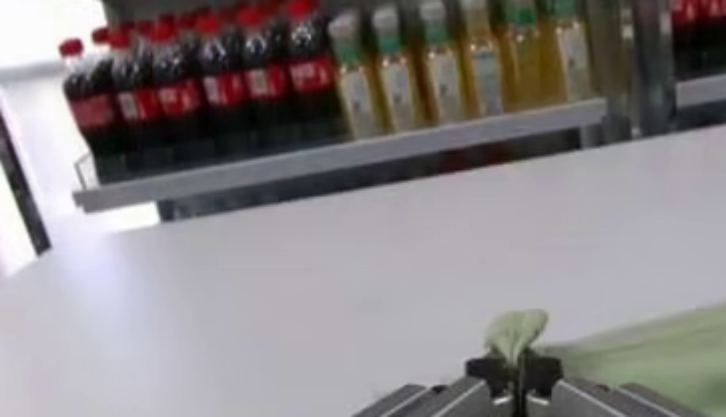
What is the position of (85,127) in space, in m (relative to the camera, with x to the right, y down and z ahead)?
(-0.446, -0.133, 1.168)

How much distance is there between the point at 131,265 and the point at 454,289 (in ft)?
0.878

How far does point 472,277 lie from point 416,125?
75.2 cm

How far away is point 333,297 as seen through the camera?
395mm

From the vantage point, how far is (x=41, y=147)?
185.3cm

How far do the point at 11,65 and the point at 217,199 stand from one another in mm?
786

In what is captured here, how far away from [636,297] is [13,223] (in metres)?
1.966

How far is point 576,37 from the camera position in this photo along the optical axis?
1.043 meters

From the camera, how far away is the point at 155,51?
1.119 meters

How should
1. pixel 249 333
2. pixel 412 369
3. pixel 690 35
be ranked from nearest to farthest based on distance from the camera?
pixel 412 369 → pixel 249 333 → pixel 690 35

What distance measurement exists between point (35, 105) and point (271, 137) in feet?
3.146

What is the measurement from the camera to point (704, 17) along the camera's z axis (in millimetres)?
1020

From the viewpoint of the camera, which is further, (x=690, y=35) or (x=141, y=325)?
(x=690, y=35)

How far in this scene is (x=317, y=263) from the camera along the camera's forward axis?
0.450 m

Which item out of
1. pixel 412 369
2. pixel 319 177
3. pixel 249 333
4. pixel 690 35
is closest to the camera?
pixel 412 369

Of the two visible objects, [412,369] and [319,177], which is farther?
[319,177]

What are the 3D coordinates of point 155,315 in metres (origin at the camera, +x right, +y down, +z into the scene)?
(-0.123, 0.065, 0.427)

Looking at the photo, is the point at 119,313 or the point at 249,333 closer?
the point at 249,333

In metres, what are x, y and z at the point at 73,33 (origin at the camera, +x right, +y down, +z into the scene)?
(-0.617, -0.381, 1.550)

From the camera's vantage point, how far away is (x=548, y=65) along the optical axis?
42.32 inches

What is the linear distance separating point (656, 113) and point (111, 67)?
86.9 cm

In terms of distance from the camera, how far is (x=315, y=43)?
3.590 ft

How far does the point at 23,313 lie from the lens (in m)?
0.478
